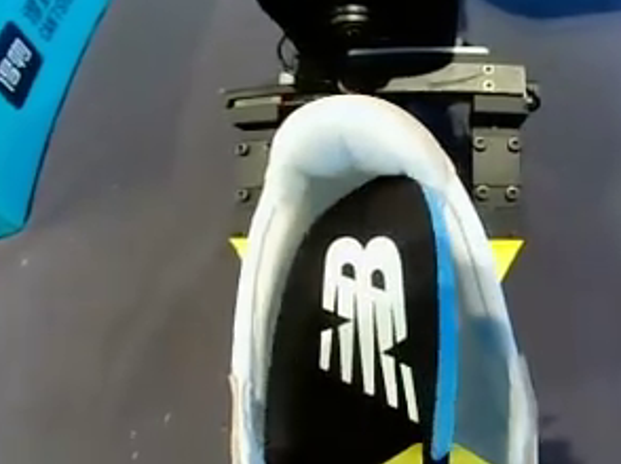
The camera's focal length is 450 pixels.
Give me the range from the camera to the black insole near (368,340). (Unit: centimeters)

Looks like 11.2cm.

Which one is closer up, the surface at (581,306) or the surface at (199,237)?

The surface at (581,306) is nearer the lens.

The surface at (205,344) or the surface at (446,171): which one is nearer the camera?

The surface at (446,171) is the nearer one.

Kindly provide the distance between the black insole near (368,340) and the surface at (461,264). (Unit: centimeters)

Estimated: 3.2cm.

